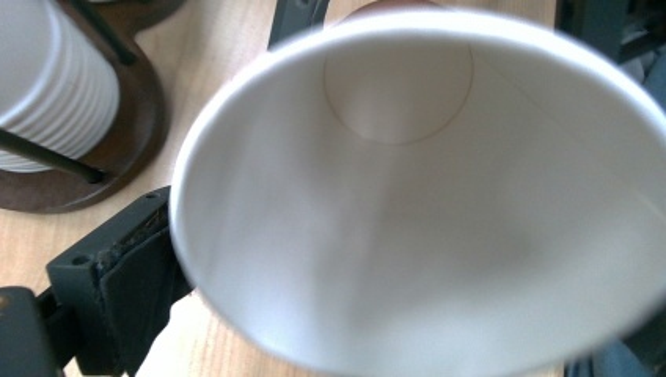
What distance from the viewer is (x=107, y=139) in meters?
0.168

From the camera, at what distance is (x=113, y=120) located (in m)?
0.170

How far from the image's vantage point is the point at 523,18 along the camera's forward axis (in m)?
0.224

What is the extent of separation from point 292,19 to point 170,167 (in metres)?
0.118

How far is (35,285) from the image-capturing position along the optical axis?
16.3cm

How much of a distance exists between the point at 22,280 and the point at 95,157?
68 millimetres

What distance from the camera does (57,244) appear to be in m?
0.167

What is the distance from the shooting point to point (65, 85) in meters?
0.135

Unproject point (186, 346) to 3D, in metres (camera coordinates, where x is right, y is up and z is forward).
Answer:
(-0.070, -0.077, 0.164)

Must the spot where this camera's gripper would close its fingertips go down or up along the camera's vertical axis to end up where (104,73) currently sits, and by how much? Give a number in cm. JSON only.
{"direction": "up", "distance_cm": 6.1}

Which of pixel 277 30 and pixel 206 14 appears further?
pixel 206 14

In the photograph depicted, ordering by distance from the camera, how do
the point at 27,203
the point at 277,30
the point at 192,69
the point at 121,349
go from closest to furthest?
the point at 121,349 → the point at 277,30 → the point at 27,203 → the point at 192,69

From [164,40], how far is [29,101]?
0.090 metres

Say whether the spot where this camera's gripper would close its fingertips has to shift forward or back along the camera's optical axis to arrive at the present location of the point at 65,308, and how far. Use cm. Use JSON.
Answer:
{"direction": "back", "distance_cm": 6.1}

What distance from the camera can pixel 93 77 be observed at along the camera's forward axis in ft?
0.496

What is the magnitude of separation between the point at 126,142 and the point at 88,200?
1.32 inches

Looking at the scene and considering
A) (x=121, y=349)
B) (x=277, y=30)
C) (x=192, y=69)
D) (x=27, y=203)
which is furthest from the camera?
(x=192, y=69)

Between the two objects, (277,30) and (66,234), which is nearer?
(277,30)

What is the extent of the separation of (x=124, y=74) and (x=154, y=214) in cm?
14.8

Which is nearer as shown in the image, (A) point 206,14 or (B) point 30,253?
(B) point 30,253

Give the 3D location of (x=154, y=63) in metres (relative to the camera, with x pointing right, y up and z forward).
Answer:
(-0.100, 0.070, 0.191)

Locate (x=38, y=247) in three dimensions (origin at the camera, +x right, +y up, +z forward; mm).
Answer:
(-144, -29, 166)

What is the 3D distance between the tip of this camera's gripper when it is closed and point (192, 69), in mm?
141

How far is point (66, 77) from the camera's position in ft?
0.441

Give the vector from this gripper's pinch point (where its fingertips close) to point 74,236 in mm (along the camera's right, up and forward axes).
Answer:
(-139, -18, 56)

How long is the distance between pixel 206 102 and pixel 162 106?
0.074 ft

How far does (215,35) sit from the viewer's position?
0.199m
